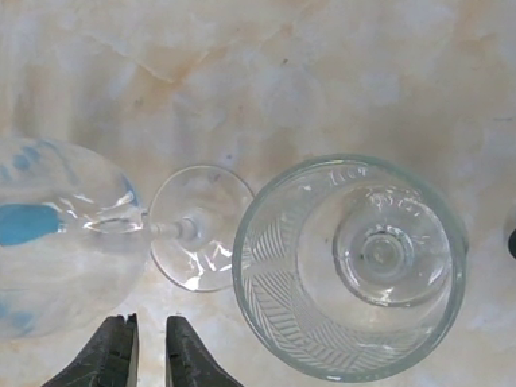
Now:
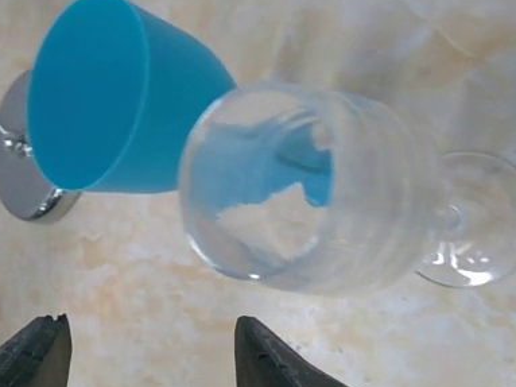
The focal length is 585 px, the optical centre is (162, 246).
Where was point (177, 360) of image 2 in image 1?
out of view
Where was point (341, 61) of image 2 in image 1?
[69, 107]
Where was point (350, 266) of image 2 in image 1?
[45, 298]
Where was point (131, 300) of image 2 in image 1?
out of view
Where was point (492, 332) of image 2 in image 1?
hidden
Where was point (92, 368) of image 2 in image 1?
out of view
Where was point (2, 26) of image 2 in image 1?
out of view
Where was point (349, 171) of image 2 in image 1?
out of view
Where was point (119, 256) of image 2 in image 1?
out of view
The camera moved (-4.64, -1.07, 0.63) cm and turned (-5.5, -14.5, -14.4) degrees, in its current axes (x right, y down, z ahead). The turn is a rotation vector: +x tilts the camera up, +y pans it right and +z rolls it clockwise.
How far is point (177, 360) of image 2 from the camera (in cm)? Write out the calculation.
Match in image 1: out of view, so can't triangulate
Depth: about 43.1 cm
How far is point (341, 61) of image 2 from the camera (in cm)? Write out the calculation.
Match in image 1: (69, 107)
Lens distortion: small
Corrected for the turn = (69, 107) rotated by (5.5, 14.5, 14.4) degrees = (262, 46)
Disparity in x = 262 - 341 = -79 px
Pixels from centre = 262 - 162 = 100 px
Depth = (focal length * move right - pixels from centre * move ahead) / disparity = (585 * (-4.64) - 100 * 0.63) / (-79) = (-2714.4 - 63) / (-79) = -2777.4 / (-79) = 35.2 cm
